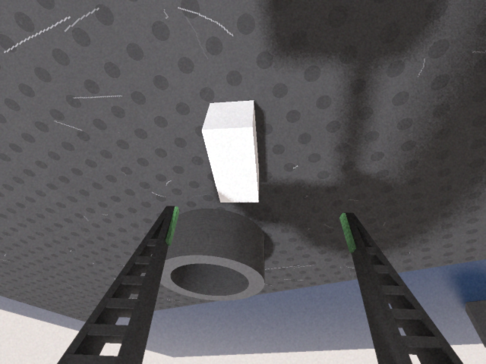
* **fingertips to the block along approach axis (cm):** 3.1
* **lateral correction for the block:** left
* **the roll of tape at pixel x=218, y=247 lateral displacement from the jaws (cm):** 3.0 to the left
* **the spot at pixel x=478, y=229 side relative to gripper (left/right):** right
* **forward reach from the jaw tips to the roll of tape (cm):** 1.9
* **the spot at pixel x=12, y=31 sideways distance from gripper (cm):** 13.4 to the left
